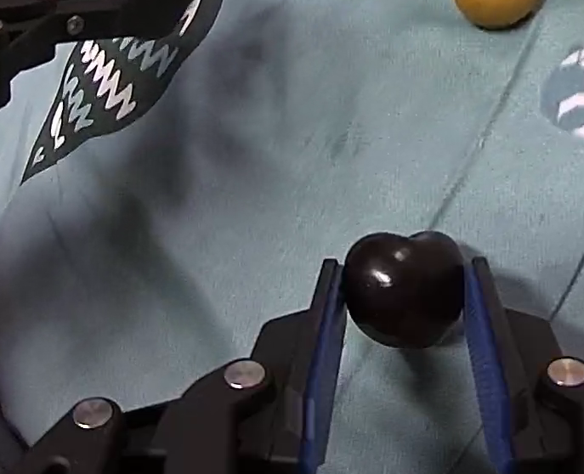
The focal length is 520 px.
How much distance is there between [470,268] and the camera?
114 millimetres

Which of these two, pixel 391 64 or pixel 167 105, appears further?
pixel 167 105

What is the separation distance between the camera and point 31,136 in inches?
11.68

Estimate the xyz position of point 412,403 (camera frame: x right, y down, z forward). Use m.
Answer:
(0.030, 0.046, 0.134)

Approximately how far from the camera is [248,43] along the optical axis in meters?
0.20

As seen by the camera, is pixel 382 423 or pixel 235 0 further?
pixel 235 0

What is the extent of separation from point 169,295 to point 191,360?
0.088 feet

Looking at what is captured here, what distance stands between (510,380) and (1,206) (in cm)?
31.1

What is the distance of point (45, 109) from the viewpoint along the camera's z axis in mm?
295

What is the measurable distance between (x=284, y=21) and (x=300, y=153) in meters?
0.06

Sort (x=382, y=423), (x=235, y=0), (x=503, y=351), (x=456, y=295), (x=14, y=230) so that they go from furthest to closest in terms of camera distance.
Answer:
(x=14, y=230)
(x=235, y=0)
(x=382, y=423)
(x=456, y=295)
(x=503, y=351)

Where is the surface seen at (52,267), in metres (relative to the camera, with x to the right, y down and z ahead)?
(-0.120, 0.019, 0.243)

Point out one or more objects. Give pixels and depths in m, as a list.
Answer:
- dark plum (405, 286): 0.114 m

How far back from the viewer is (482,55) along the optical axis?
145 mm

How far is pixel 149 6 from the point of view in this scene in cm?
14.3

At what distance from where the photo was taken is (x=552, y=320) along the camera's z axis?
0.391 feet

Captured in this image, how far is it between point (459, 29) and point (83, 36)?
0.380ft

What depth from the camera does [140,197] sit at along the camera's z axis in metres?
0.22
